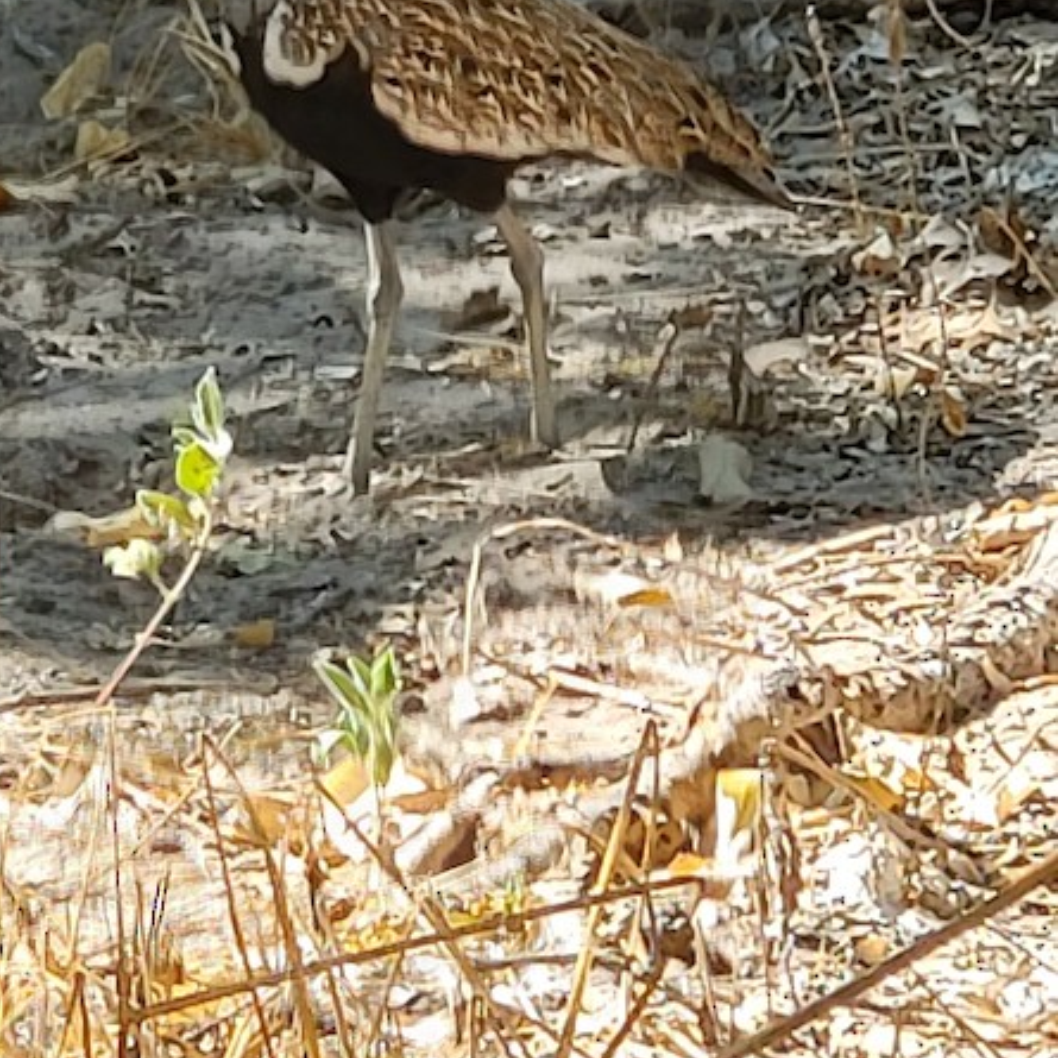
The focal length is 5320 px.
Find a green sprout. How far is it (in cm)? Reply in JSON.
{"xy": [174, 519], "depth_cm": 263.9}
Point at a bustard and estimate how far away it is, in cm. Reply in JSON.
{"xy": [431, 65], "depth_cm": 308.5}
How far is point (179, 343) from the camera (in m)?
3.205
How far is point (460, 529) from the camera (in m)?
3.006
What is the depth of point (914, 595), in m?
2.903
